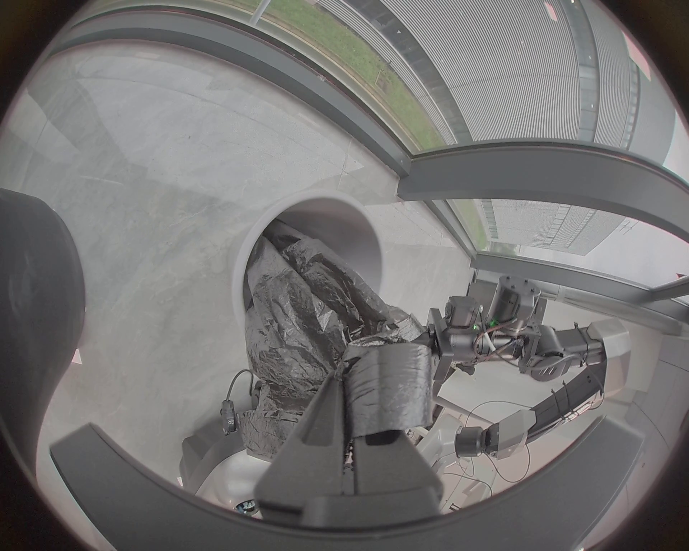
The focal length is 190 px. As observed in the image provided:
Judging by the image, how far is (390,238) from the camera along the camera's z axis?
69.3cm

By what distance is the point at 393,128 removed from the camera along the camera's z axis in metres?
0.503

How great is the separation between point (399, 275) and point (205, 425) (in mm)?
859

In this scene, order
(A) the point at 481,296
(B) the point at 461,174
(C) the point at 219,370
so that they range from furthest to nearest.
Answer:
(A) the point at 481,296 → (B) the point at 461,174 → (C) the point at 219,370

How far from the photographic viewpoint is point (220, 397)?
1.216 ft

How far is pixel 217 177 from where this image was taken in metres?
0.296

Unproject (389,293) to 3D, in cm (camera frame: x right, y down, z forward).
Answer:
(18.7, 6.8, 76.4)

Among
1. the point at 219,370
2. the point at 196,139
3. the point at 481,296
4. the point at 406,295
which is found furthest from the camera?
the point at 481,296

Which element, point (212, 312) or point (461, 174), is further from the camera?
point (461, 174)

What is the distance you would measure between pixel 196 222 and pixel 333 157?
38.0 centimetres

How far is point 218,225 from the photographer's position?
32.0 cm

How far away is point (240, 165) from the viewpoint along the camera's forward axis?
1.049ft

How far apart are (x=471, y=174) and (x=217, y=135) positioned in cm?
67.6

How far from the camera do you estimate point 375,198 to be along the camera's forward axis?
598 millimetres

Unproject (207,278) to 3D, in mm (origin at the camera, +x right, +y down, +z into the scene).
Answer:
(-276, 3, 324)

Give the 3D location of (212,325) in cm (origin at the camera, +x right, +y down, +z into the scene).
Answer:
(-28.4, 10.4, 34.5)

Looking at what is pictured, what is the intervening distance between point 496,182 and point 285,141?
57.9cm

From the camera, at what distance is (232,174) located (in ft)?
1.031

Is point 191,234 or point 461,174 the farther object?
point 461,174

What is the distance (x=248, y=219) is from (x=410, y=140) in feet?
1.918

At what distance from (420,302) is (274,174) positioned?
92.3cm

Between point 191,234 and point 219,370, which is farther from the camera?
point 219,370

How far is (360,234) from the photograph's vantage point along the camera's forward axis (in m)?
0.289
